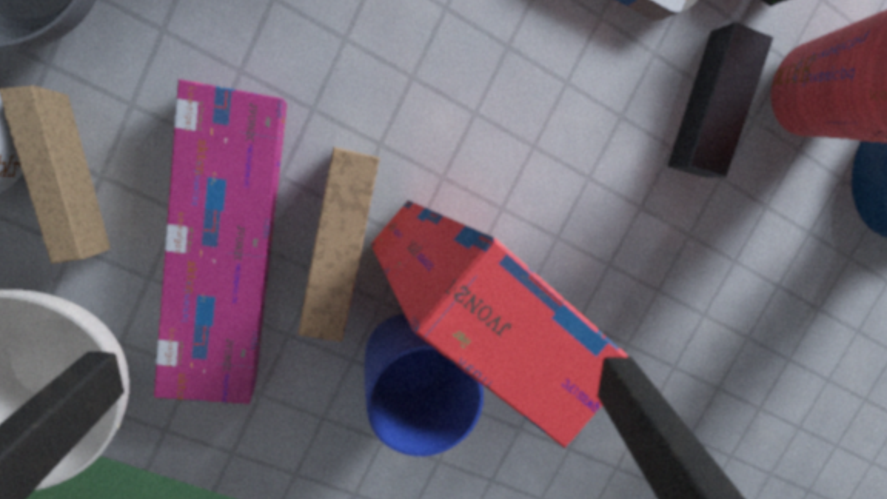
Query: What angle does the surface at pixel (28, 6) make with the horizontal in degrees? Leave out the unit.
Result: 0
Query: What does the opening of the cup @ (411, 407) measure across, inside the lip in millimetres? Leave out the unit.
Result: 48
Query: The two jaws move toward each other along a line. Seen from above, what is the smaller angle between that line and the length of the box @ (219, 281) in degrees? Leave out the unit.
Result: 82
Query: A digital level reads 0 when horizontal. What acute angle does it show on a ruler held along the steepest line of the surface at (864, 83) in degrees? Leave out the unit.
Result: 83
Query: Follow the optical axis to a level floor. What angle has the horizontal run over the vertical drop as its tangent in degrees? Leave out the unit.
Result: 16
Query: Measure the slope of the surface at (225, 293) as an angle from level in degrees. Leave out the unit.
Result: 0
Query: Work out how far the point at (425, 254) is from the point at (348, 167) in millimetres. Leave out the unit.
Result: 75
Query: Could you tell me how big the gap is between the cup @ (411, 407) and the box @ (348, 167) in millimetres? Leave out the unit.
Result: 15
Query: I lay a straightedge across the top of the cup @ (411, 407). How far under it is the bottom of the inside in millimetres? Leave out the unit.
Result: 55
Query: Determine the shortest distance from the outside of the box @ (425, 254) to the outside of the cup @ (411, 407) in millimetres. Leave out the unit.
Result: 8
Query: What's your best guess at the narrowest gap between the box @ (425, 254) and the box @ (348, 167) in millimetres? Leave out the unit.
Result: 7
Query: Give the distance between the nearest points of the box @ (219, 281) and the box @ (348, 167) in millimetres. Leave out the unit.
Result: 19
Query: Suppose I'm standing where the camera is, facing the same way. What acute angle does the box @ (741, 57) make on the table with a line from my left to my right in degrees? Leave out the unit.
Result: 75
